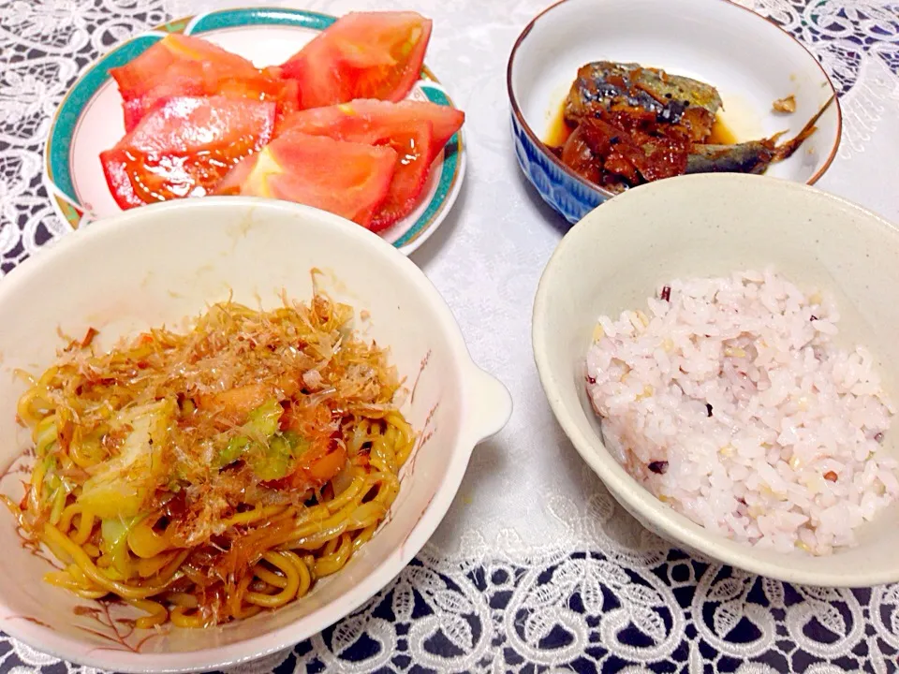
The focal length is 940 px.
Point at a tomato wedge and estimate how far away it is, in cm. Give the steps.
Position in the image: (196, 77)
Edges: (110, 73), (297, 82)
Apparent size = √((297 − 110)² + (82 − 73)²) = 187 px
True size ≈ 7.8 cm
Distance from the camera = focal length × true size / apparent size = 940 × 7.8 / 187 = 39.2 cm
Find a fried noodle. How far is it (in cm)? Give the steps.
Position in the image: (213, 461)
Edges: (19, 520), (395, 404)
Apparent size = √((395 − 19)² + (520 − 404)²) = 393 px
True size ≈ 11.8 cm
Distance from the camera = focal length × true size / apparent size = 940 × 11.8 / 393 = 28.2 cm
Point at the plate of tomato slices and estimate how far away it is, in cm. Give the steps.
Position in the image: (264, 121)
Edges: (53, 121), (464, 118)
Apparent size = √((464 − 53)² + (121 − 118)²) = 411 px
True size ≈ 16.4 cm
Distance from the camera = focal length × true size / apparent size = 940 × 16.4 / 411 = 37.5 cm
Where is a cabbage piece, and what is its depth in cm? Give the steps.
Position in the image: (130, 464)
Edges: (101, 518), (166, 401)
Apparent size = √((166 − 101)² + (518 − 401)²) = 134 px
True size ≈ 3.8 cm
Distance from the camera = focal length × true size / apparent size = 940 × 3.8 / 134 = 26.7 cm
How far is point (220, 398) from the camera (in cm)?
28.6
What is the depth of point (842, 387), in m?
0.300
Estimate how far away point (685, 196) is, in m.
0.305
